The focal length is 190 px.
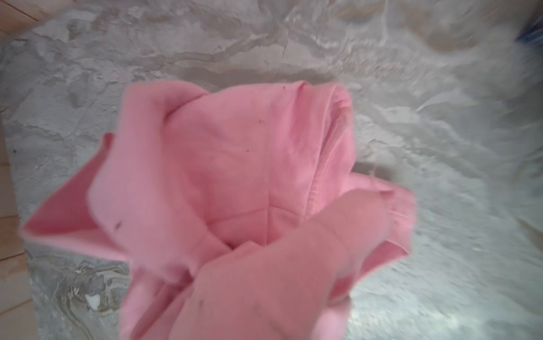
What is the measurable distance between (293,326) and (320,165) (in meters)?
0.101

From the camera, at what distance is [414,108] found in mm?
141

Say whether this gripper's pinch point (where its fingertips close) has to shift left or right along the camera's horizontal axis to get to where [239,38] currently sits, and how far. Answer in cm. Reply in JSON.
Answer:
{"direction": "left", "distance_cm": 2.3}

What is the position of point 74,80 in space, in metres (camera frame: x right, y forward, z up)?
(-0.211, 0.209, 0.097)

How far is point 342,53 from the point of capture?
150mm

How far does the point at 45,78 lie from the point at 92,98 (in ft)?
0.239

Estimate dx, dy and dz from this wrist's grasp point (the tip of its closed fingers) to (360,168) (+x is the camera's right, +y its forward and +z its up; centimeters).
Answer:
(7.5, 5.7, 5.5)

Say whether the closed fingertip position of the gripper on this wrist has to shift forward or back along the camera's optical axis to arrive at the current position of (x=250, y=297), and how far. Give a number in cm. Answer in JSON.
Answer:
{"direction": "back", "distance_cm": 3.2}

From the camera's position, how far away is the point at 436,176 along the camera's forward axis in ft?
0.460

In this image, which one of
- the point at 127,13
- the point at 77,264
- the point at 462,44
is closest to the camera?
the point at 462,44

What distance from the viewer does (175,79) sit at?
0.182 meters

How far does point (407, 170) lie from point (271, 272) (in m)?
0.135

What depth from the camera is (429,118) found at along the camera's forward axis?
14.0cm

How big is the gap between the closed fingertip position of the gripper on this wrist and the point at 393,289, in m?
0.120

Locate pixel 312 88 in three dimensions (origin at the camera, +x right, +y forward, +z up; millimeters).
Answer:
(35, 145, 61)

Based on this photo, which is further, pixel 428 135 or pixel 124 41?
pixel 124 41

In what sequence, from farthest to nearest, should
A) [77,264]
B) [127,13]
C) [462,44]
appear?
[77,264]
[127,13]
[462,44]

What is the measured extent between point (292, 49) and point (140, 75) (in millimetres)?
151

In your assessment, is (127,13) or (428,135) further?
(127,13)

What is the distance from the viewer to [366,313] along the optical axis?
6.05 inches

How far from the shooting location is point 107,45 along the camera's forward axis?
0.647ft

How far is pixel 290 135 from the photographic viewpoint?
145mm

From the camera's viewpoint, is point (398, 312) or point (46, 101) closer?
point (398, 312)

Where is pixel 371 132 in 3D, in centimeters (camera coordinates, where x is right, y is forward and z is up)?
(8.2, 14.8, 3.0)

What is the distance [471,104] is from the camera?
134mm

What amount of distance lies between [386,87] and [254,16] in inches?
4.82

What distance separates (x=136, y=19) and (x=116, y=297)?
273 mm
